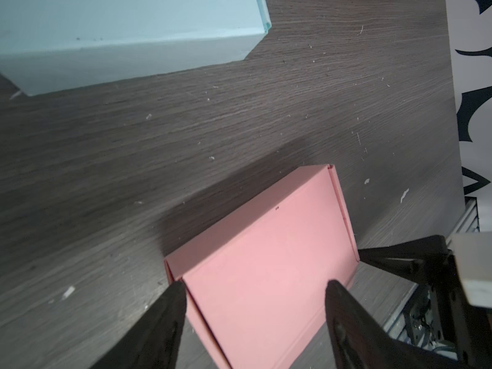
> Would taping a card over the right half of the image leave the finished light blue box at <56, 45> mostly uncovered?
yes
> Assuming grippers parked at each side edge of the image and the closer one picks things up, will the right gripper pick up the finished light blue box at <56, 45>?
no
